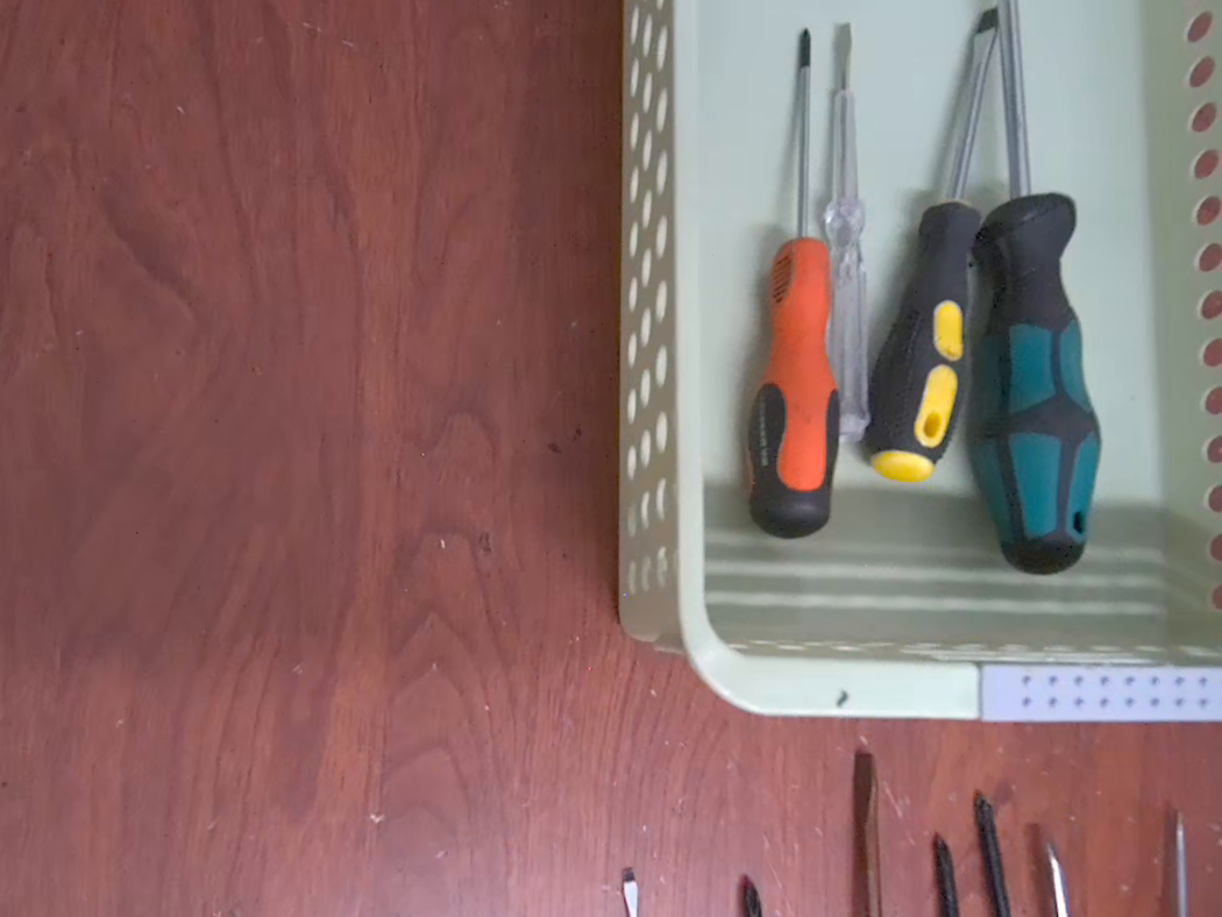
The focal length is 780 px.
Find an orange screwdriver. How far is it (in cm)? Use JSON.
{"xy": [800, 400], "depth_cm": 22.5}
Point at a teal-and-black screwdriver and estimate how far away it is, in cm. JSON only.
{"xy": [1039, 425], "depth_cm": 23.2}
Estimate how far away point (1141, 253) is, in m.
0.277
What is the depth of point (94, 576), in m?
0.212
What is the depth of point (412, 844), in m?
0.221
